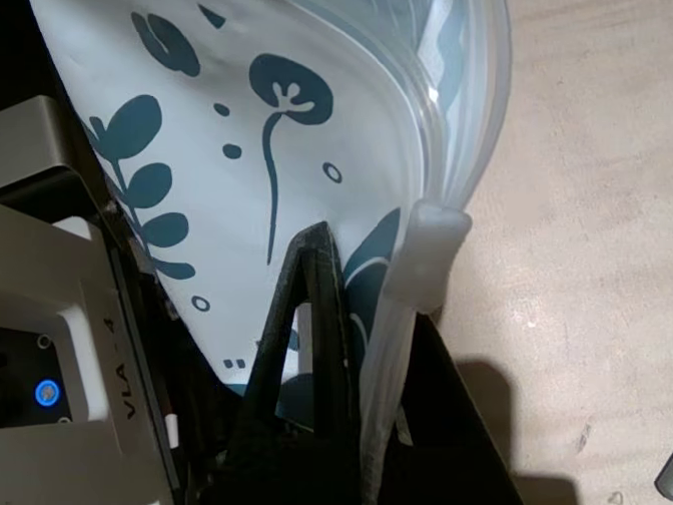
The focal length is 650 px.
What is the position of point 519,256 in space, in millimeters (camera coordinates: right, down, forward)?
(67, 1, 248)

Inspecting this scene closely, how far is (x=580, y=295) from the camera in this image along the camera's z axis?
24.2 centimetres

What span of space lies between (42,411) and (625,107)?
0.351m

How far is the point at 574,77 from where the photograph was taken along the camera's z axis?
0.841 feet

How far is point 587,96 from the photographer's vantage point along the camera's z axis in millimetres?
254

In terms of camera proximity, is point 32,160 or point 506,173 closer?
point 506,173

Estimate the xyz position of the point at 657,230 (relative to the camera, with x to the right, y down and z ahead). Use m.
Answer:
(0.114, -0.008, 0.241)

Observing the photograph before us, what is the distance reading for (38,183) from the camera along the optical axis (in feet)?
1.270

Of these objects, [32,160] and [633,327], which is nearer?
[633,327]

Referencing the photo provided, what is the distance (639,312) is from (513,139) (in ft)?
0.255

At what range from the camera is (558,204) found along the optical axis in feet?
0.815

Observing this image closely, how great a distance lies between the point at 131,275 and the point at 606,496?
0.305m

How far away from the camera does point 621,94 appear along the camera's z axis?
9.94 inches

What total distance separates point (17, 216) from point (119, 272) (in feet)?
0.331

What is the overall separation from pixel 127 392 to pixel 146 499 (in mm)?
59

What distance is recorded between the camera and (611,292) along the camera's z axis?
0.787ft

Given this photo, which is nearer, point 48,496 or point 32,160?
point 48,496

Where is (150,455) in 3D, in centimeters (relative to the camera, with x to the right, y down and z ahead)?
(-10.5, 11.4, 35.6)

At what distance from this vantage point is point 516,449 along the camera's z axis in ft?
0.776

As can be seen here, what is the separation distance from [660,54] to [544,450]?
0.152 metres

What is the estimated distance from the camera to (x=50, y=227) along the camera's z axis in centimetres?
33.3
